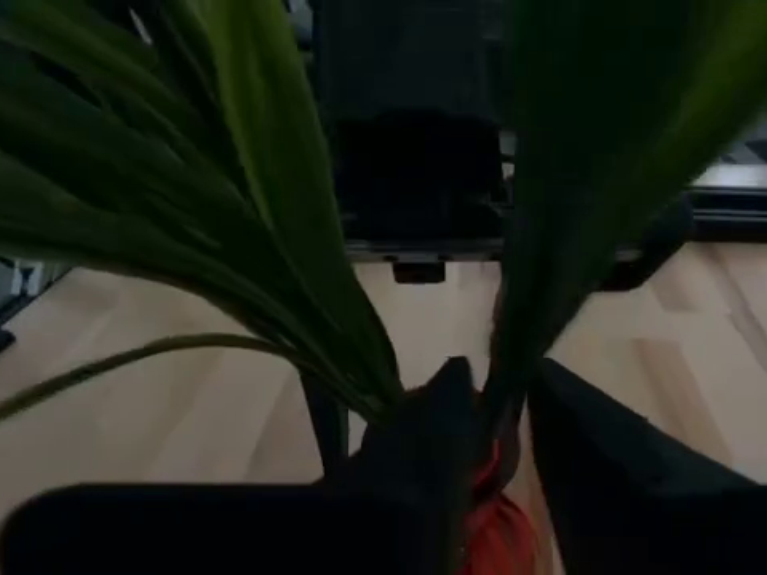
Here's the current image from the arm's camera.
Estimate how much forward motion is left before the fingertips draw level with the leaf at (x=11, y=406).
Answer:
About 0.130m.
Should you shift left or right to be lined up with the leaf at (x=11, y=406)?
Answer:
Left.
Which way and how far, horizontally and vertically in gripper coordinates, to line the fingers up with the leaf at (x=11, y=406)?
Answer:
Left: 0.239m, down: 0.094m.
